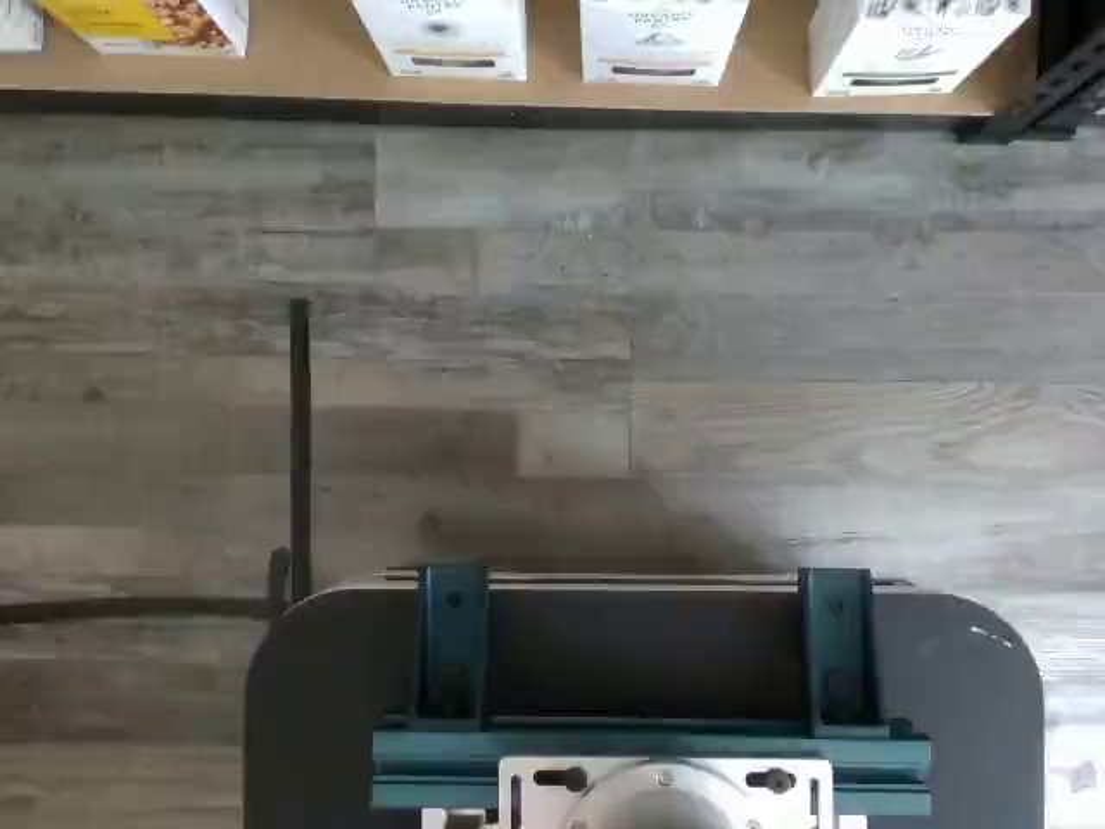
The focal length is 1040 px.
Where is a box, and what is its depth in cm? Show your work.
Position in the image: (872, 47)
Edge pixels: (810, 48), (995, 48)
Span in the image = 995 − 810 = 185 px
Real span ≈ 15.3 cm
Distance from the camera = focal length × real span ÷ span in the image = 1040 × 15.3 ÷ 185 = 86.0 cm
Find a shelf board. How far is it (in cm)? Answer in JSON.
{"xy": [313, 50], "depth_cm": 93.3}
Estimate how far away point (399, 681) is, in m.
0.660
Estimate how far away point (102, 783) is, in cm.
101.5
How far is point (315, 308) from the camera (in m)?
1.003
